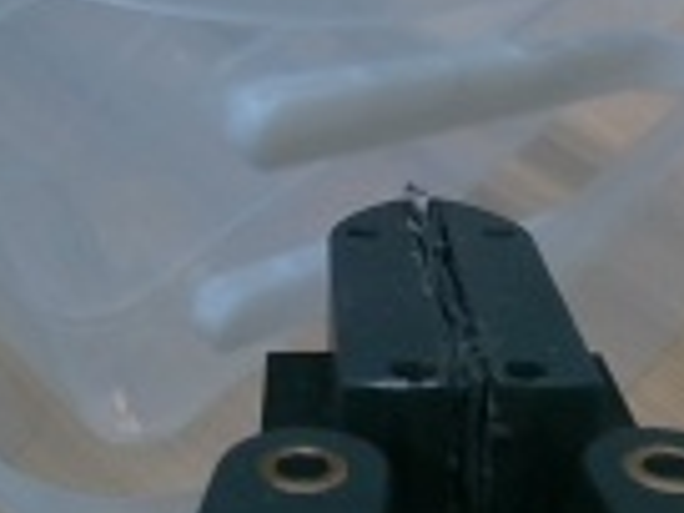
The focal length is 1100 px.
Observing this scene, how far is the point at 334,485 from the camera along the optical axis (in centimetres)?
7.4

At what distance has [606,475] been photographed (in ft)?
0.241

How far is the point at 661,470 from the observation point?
0.076 metres

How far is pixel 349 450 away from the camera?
0.077m

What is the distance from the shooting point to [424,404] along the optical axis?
8.4cm

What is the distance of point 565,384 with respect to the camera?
0.083 meters
